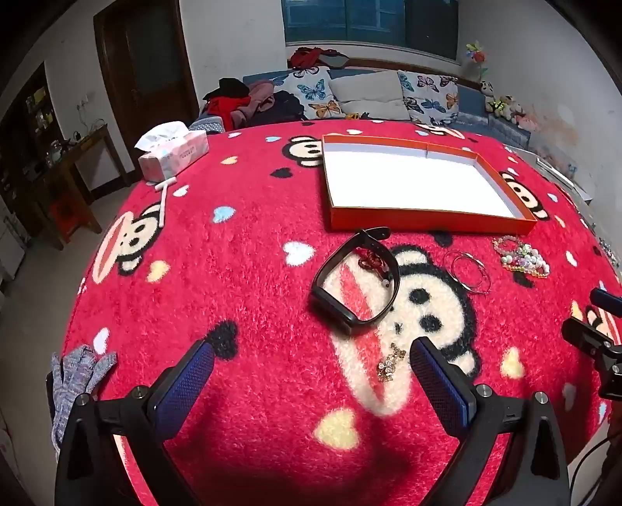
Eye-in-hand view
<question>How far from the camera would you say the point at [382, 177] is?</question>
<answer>Somewhere near 0.308 metres.</answer>
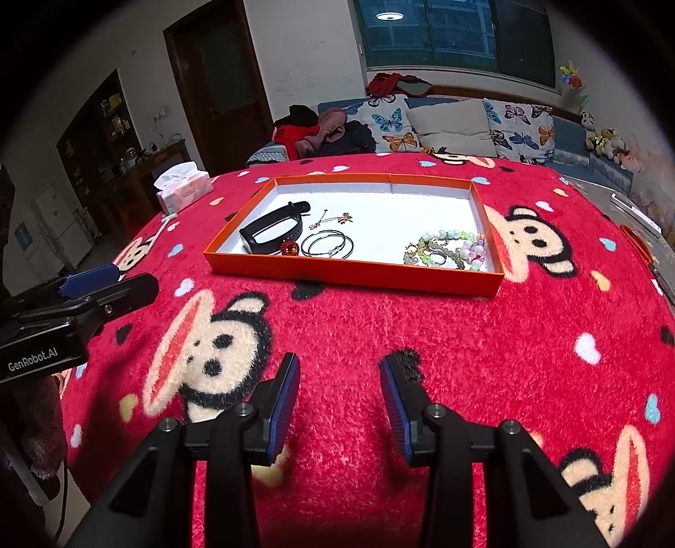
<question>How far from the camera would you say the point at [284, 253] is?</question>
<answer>Somewhere near 0.277 metres.</answer>
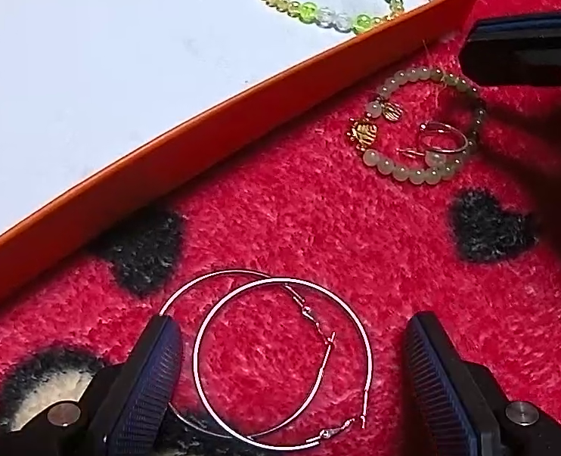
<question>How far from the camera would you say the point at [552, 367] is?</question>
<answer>Somewhere near 0.126 metres.</answer>
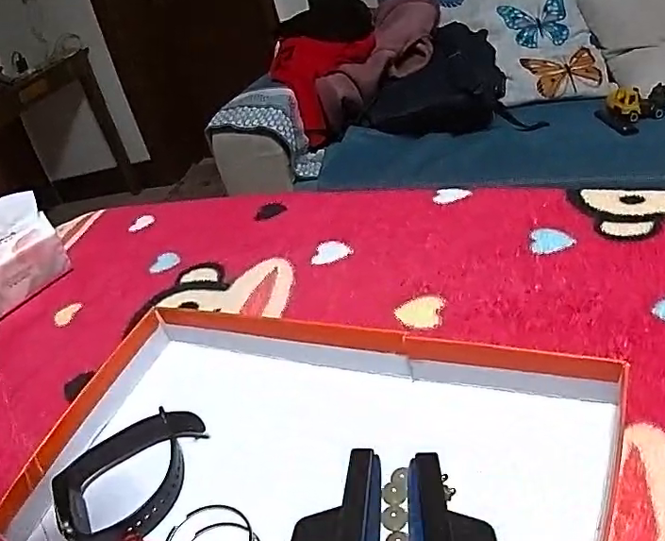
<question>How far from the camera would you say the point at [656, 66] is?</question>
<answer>Somewhere near 1.366 metres.</answer>
